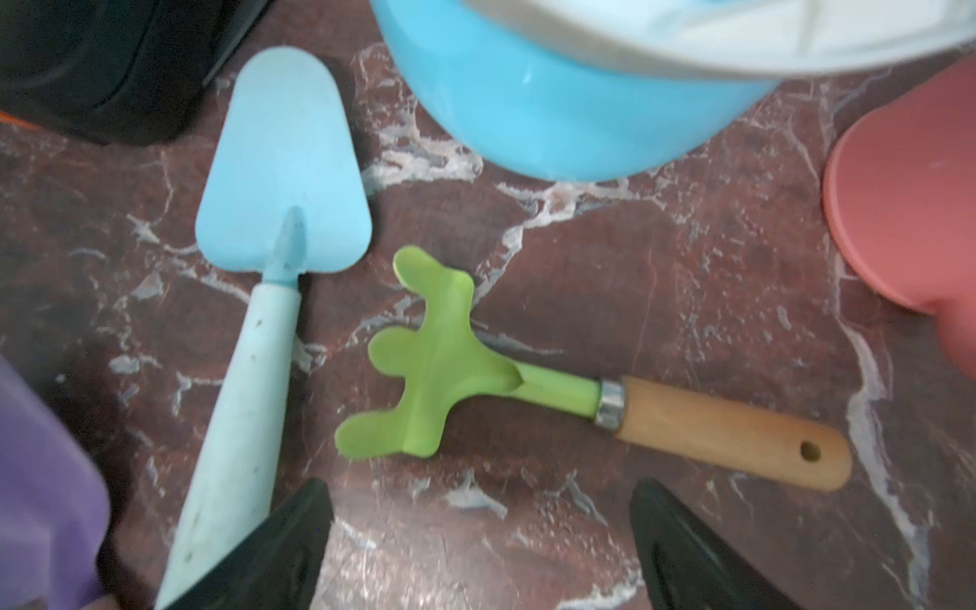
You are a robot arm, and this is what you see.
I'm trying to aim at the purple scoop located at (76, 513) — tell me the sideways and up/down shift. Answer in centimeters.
15.7 to the left and 4.1 down
